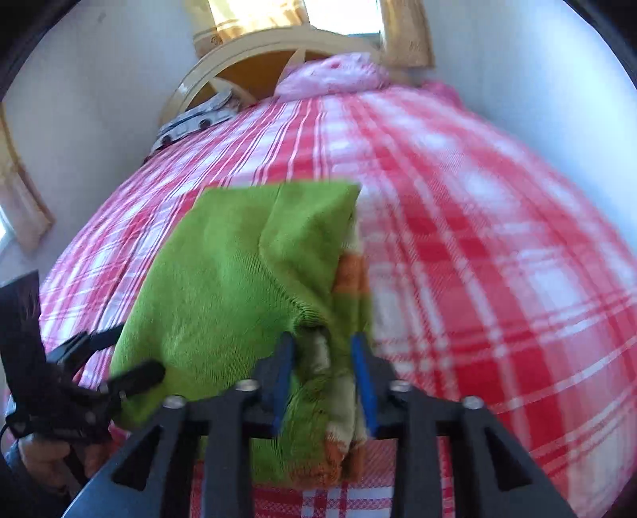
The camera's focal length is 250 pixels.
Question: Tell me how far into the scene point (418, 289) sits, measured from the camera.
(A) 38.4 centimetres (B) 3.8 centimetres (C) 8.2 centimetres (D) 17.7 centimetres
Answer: D

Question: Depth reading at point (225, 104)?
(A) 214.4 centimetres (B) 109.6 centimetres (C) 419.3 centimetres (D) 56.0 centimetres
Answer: B

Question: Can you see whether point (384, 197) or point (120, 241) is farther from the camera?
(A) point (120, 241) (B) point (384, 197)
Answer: A

